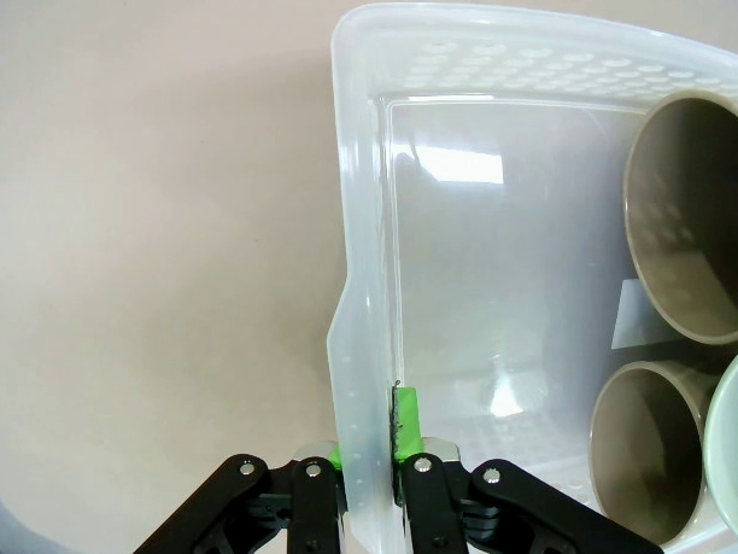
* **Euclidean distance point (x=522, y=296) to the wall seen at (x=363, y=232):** 0.124 meters
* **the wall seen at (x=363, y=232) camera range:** 0.101 meters
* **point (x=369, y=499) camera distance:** 0.114 meters
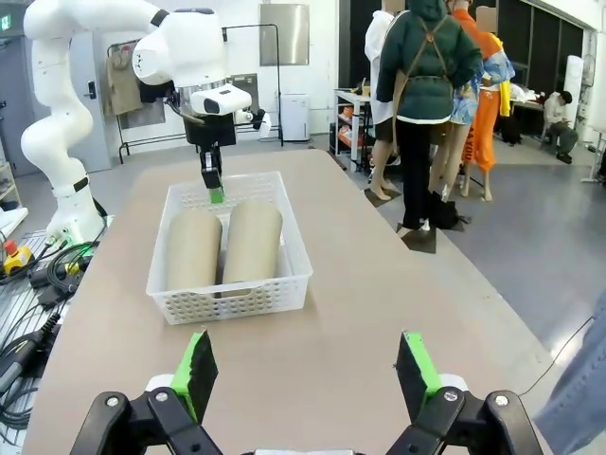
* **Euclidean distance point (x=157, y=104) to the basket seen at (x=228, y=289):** 3.918 meters
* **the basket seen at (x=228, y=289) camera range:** 0.403 meters
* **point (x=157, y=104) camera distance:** 3.557 meters
